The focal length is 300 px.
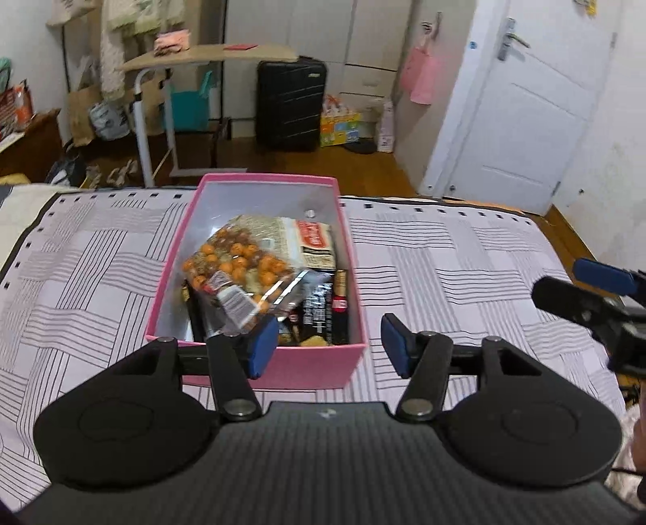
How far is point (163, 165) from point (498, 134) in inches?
64.29

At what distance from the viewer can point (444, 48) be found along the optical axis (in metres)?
1.118

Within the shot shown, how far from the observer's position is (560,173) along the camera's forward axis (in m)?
1.404

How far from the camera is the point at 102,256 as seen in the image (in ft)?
1.318

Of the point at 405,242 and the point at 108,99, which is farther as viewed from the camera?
the point at 108,99

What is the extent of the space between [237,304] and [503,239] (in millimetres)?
568

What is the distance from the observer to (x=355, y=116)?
1710 mm

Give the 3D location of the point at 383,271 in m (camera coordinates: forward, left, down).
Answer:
(0.467, -0.089, 0.032)

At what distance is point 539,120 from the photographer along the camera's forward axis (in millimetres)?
1180

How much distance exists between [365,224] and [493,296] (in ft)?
0.884

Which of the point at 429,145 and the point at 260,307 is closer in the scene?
the point at 260,307

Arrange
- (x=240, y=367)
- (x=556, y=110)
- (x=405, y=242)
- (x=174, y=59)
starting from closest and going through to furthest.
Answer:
(x=240, y=367)
(x=405, y=242)
(x=174, y=59)
(x=556, y=110)

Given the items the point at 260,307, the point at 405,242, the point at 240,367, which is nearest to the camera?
the point at 240,367

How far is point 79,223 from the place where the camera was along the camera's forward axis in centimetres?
45.1

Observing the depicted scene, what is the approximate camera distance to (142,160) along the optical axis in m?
0.887

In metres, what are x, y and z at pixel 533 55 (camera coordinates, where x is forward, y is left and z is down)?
(0.936, -0.980, -0.927)

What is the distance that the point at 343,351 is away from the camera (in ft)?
0.840

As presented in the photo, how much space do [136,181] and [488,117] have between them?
174.0 cm

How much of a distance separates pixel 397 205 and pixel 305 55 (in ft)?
4.334

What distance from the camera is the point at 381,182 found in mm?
1557

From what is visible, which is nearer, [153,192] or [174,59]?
[153,192]

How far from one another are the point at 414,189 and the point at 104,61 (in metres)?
1.674

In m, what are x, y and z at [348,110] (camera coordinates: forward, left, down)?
(1.691, -0.134, -0.858)
